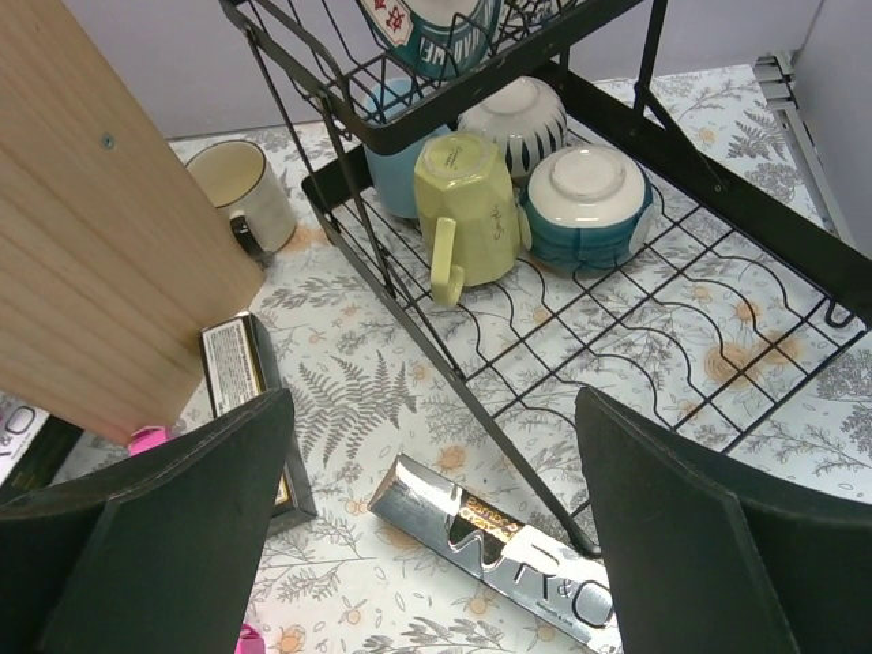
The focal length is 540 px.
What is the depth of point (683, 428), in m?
0.402
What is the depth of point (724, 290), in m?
0.443
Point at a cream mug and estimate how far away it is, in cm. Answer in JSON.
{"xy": [232, 170], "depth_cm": 50.8}
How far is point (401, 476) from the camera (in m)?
0.379
